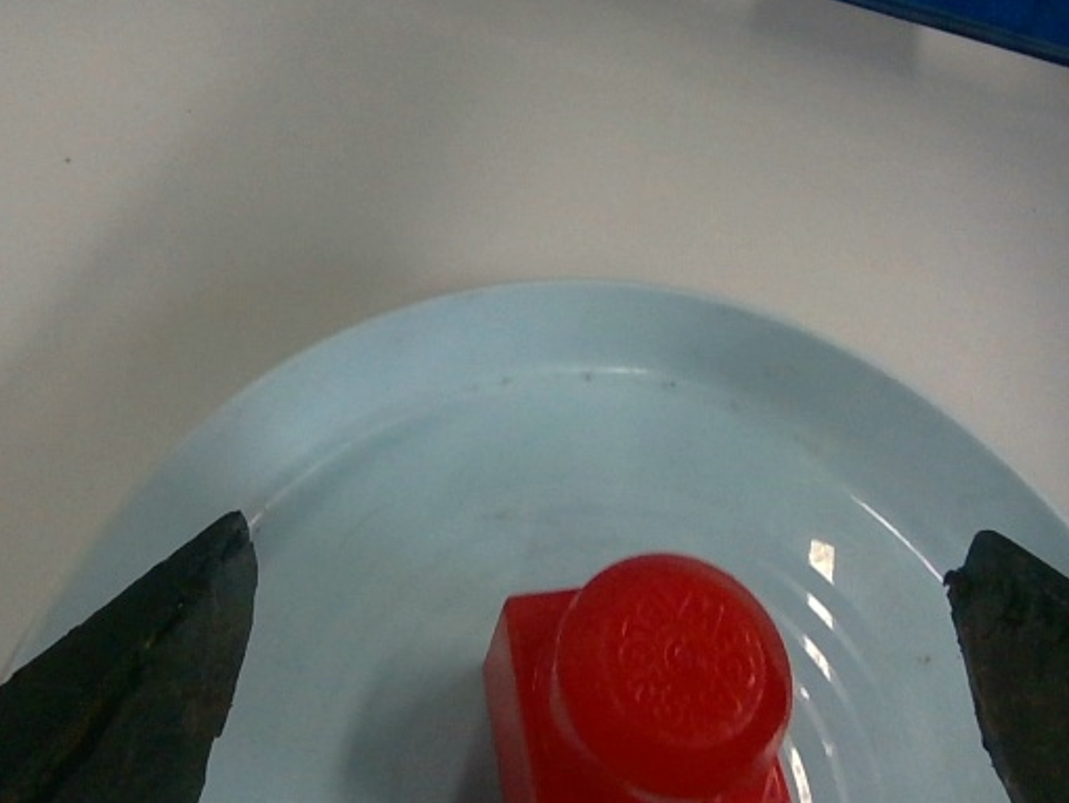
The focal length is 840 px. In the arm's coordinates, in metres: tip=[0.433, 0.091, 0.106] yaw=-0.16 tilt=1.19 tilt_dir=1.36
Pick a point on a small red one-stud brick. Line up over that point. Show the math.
Small red one-stud brick: at (644, 718)
Where the gripper would land: (602, 543)
Gap right in the picture ≈ 0.004 m
Gap up in the picture ≈ -0.020 m
Picture right, in the arm's axes = (cos(yaw), sin(yaw)) = (cos(-0.16), sin(-0.16)) = (0.987, -0.159)
Picture up, in the arm's axes = (-sin(yaw), cos(yaw)) = (0.159, 0.987)
Move = gap right · picture right + gap up · picture up = 0.004 · (0.987, -0.159) + (-0.020) · (0.159, 0.987) = (0.001, -0.020) m
Goal = tip + move = (0.433, 0.091) + (0.001, -0.020) = (0.434, 0.071) m
Length of the move = √(0.001² + (-0.020)²) = 0.02002 m
Lined up before the move (within 0.02 m)? 0.02002 ≥ 0.02, so no
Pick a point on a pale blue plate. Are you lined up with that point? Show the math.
Pale blue plate: at (474, 445)
Where the gripper would land: (602, 543)
Gap right in the picture ≈ -0.014 m
Gap up in the picture ≈ 0.042 m
Picture right, in the arm's axes = (cos(yaw), sin(yaw)) = (cos(-0.16), sin(-0.16)) = (0.987, -0.159)
Picture up, in the arm's axes = (-sin(yaw), cos(yaw)) = (0.159, 0.987)
Move = gap right · picture right + gap up · picture up = -0.014 · (0.987, -0.159) + 0.042 · (0.159, 0.987) = (-0.007, 0.044) m
Goal = tip + move = (0.433, 0.091) + (-0.007, 0.044) = (0.426, 0.135) m
Length of the move = √((-0.007)² + 0.044²) = 0.045 m
Lined up (within 0.02 m)? 0.045 ≥ 0.02, so no
